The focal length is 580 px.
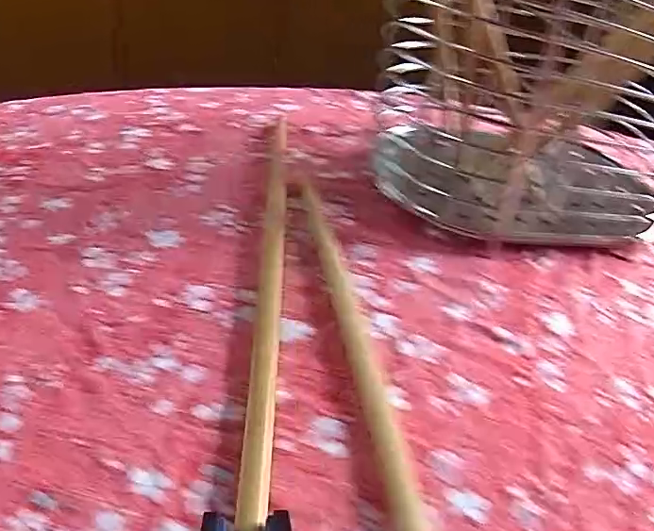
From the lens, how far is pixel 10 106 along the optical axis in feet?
0.96

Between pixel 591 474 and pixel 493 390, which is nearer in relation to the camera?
pixel 591 474

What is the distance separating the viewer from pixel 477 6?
0.18m

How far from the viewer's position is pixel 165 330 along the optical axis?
0.17 meters

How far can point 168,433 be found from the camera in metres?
0.14

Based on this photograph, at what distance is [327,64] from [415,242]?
1228 mm

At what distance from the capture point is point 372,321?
0.600 ft

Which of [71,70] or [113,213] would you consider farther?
[71,70]

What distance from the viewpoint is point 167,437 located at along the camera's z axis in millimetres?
140

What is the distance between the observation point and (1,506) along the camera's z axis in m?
0.12

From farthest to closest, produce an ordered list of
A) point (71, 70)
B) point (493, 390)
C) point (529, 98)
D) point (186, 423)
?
point (71, 70) → point (529, 98) → point (493, 390) → point (186, 423)

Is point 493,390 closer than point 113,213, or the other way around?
point 493,390

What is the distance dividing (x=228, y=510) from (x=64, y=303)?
0.09 metres

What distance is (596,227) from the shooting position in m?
0.23

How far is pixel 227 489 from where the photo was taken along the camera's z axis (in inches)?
5.14

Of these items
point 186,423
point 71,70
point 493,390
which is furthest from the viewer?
point 71,70

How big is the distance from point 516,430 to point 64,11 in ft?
4.40

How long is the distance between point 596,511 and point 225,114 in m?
0.24

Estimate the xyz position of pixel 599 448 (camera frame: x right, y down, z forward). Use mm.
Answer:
(83, 50, 154)

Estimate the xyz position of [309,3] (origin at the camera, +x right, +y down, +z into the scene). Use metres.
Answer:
(-0.023, -0.606, 1.244)

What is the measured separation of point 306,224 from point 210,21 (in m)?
1.18

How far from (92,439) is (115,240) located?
8.7 centimetres

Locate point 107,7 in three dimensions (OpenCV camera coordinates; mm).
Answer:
(-466, -611, 1169)
